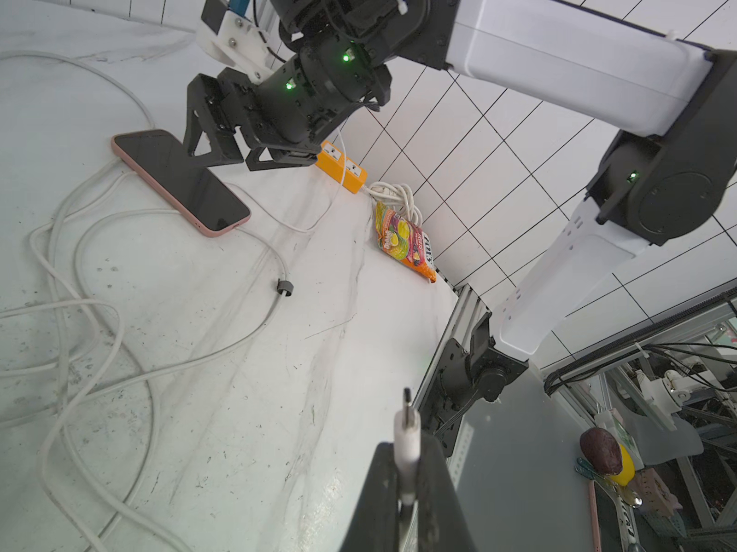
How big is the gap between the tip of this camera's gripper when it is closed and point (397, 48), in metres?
0.226

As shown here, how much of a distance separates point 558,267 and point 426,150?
44.2 centimetres

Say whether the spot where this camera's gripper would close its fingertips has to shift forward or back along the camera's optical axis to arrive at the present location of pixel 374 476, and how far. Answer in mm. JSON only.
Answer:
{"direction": "back", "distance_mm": 18}

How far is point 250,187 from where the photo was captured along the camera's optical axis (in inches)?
18.90

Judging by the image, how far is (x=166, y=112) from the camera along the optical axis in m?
0.457

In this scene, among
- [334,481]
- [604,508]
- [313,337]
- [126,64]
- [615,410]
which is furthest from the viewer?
[615,410]

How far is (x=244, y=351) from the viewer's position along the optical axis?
347 mm

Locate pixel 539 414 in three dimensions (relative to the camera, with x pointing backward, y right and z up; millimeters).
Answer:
(-634, 368, -279)

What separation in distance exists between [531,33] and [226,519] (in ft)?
1.350

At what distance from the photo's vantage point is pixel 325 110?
25.5cm

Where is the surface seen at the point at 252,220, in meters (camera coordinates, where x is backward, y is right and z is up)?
(-0.450, -0.159, 0.073)

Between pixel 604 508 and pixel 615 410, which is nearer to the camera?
pixel 604 508

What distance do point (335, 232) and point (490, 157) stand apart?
0.351m

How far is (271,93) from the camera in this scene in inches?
10.19

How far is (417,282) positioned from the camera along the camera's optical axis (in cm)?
62.0

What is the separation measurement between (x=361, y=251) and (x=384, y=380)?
22.0cm

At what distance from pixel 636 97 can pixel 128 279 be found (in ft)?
1.481

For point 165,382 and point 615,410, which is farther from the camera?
point 615,410

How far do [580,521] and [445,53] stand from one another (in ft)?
2.408

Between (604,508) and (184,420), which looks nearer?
(184,420)

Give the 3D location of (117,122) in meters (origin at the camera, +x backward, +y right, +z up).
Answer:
(-0.404, -0.300, 0.174)

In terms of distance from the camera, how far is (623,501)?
616 mm

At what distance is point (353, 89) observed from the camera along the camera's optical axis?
0.239 meters

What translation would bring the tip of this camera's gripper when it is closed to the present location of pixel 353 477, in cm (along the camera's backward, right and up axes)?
(-24.9, -2.4, -15.7)

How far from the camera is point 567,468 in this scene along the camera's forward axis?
595mm

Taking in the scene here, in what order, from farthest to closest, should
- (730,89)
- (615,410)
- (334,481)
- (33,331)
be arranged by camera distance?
(615,410)
(334,481)
(33,331)
(730,89)

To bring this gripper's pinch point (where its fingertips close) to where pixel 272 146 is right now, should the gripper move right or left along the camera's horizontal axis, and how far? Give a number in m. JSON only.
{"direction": "left", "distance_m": 0.088}
